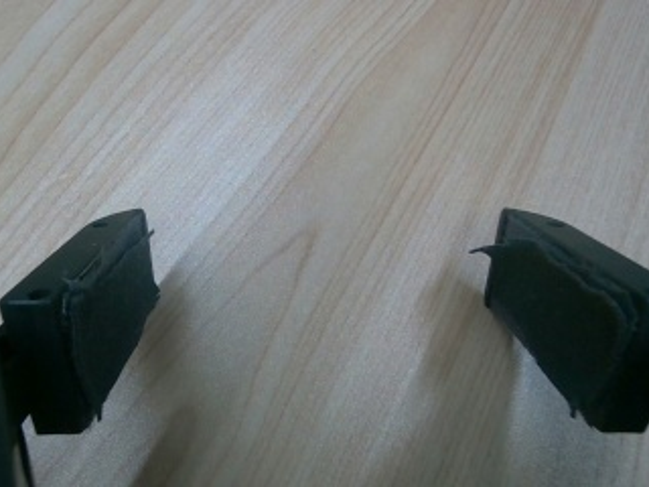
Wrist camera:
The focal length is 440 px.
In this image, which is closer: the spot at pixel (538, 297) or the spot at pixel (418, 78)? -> the spot at pixel (538, 297)
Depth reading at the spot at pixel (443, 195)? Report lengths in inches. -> approx. 4.6in
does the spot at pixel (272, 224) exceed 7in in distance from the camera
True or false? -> false
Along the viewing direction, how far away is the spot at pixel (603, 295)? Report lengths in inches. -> approx. 2.6in
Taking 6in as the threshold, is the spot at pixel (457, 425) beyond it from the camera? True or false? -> false
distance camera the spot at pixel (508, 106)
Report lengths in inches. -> approx. 5.2in
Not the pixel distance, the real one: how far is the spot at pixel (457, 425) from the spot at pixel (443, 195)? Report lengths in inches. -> approx. 2.2in
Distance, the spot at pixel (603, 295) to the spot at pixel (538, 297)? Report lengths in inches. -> approx. 0.5in
